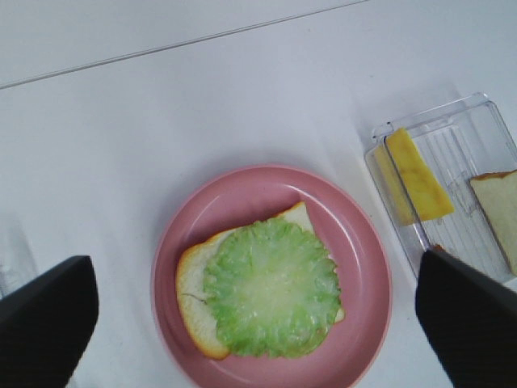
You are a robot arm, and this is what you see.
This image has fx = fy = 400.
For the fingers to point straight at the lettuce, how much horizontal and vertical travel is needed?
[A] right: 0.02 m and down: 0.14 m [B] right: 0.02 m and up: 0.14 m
[A]
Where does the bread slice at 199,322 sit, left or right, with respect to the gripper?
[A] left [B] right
[A]
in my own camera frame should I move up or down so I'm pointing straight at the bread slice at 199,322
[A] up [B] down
[B]
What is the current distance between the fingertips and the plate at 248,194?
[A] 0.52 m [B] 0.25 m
[B]
